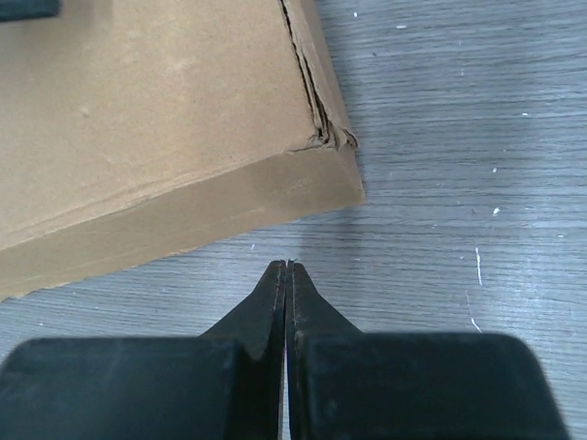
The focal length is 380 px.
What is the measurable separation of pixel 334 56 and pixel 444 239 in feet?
0.32

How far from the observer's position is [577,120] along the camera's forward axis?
0.15 metres

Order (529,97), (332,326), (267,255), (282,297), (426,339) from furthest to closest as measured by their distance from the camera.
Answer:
1. (267,255)
2. (529,97)
3. (282,297)
4. (332,326)
5. (426,339)

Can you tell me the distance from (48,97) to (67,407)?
0.507 feet

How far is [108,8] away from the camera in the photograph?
13.8cm

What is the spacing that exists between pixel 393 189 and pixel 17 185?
6.28 inches

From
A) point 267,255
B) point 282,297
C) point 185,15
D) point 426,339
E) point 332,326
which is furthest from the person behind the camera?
point 267,255

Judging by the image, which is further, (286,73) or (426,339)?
(286,73)

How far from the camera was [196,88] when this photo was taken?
0.13 metres

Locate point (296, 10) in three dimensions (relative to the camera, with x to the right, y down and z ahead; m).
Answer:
(0.001, -0.066, 0.119)

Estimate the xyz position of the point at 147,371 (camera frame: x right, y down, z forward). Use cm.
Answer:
(-1.3, 1.3, 3.2)

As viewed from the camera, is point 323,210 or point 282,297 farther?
point 323,210

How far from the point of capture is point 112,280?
0.22 meters

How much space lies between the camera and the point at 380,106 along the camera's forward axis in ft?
0.57

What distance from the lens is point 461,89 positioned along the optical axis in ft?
0.54

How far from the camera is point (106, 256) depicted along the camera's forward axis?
0.19 m

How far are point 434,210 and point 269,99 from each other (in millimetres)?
91

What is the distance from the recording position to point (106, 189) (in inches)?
5.58

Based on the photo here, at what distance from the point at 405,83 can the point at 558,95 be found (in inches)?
2.38

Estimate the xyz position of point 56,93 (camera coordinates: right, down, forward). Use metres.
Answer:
(-0.092, -0.049, 0.147)

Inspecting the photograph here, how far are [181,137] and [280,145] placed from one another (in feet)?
0.12

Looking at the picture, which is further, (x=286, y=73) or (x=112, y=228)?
(x=112, y=228)

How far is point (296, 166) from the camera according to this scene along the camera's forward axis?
13.3 cm
